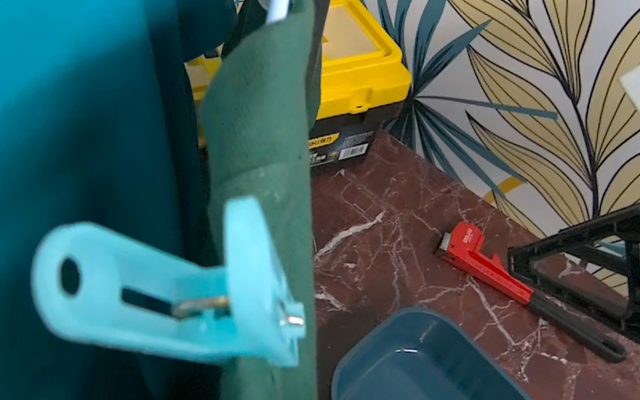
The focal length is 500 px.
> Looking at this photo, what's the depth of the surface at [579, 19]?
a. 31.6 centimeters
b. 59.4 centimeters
b
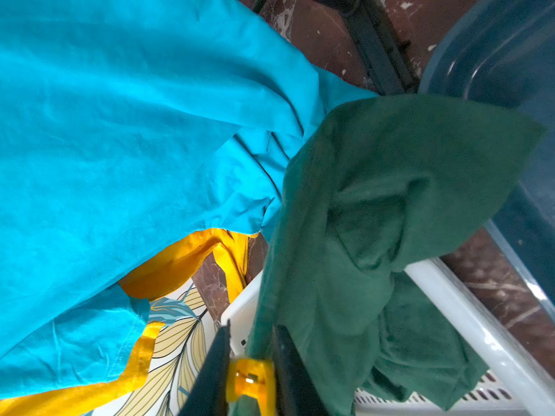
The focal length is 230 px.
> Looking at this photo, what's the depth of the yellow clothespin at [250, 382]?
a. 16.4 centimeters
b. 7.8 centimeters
b
